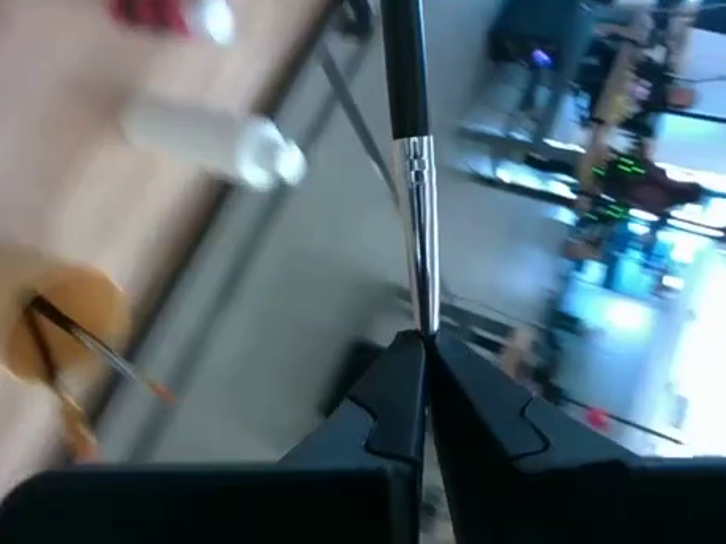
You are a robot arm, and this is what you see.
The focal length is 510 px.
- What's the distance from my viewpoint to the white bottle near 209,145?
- 39.0 centimetres.
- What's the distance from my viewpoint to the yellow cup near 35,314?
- 34.7 centimetres.
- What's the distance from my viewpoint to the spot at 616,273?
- 402.3 centimetres.
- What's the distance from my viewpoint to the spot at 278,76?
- 57.4 centimetres.
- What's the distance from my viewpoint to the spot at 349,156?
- 232.0 centimetres.
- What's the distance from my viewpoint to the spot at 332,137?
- 216.0 centimetres.
